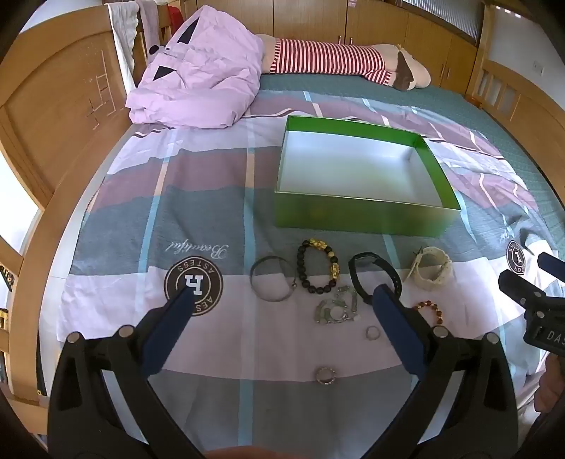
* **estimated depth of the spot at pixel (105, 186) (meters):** 0.379
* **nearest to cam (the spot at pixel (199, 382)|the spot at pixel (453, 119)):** spot at pixel (199, 382)
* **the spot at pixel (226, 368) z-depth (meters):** 0.198
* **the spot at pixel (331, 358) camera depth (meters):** 0.205
